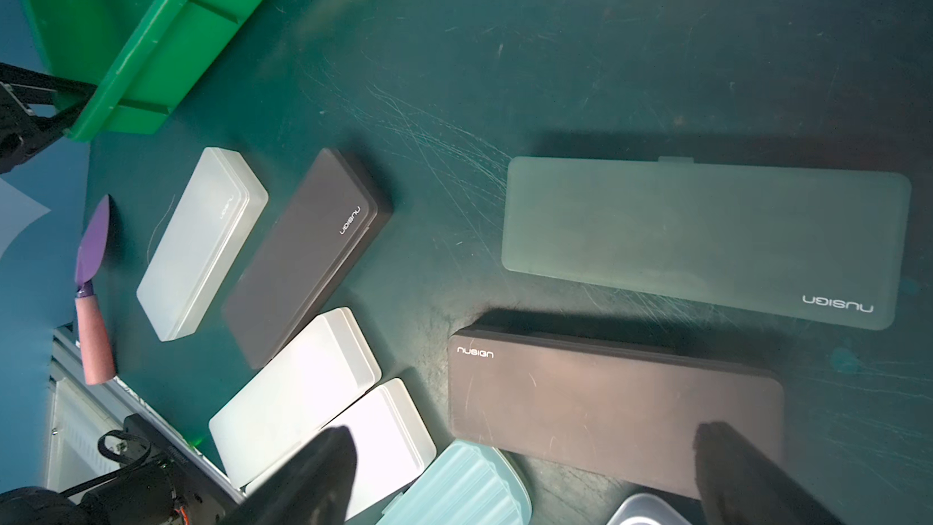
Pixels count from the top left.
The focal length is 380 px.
Question: How far should you strafe to line up with the grey-green case at (752, 237)?
Answer: Taken left-right from the claw, the grey-green case at (752, 237) is located 11.8cm right.

Question: What advance is still needed to bring the fingertips level with the grey-green case at (752, 237)?
Answer: The approach depth from the fingertips to the grey-green case at (752, 237) is about 11.1cm.

Question: In the wrist image, what vertical offset does the grey-green case at (752, 237) have from the end effector's pointing axis?
Answer: The vertical component of the grey-green case at (752, 237)'s offset from the gripper axis, in the wrist image, is 0.4cm up.

